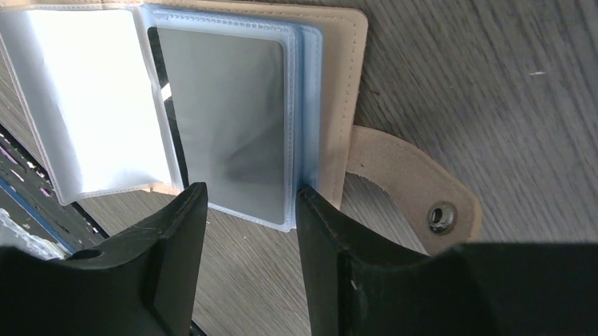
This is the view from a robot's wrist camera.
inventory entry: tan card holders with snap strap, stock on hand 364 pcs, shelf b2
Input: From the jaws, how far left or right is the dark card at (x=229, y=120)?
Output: 0.7 centimetres left.
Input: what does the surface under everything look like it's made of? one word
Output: wood
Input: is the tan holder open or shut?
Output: open
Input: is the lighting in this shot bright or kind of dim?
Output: kind of dim
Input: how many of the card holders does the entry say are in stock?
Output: 364 pcs
